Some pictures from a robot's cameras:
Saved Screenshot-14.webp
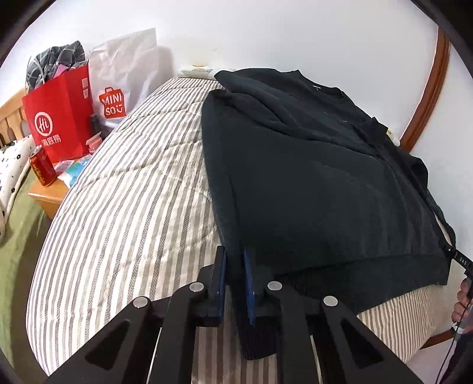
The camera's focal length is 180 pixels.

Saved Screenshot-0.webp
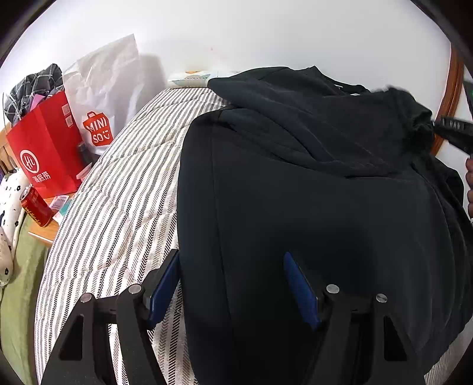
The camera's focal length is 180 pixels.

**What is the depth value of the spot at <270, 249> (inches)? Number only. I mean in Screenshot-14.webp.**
5.3

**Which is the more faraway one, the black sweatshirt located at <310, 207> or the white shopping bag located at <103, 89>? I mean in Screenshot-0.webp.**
white shopping bag

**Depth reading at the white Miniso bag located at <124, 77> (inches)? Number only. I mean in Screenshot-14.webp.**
12.4

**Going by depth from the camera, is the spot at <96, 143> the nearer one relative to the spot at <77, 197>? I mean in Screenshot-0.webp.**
Nope.

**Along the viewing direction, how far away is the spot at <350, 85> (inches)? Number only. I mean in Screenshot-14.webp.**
16.4

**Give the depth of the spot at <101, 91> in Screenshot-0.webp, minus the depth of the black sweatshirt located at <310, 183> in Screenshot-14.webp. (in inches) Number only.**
2.9

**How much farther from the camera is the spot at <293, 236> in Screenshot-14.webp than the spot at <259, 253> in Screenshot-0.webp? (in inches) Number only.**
1.1

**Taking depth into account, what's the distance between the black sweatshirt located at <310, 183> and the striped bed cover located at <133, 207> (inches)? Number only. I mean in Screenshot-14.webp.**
6.9

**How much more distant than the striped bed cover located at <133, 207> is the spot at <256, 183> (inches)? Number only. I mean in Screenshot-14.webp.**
1.0

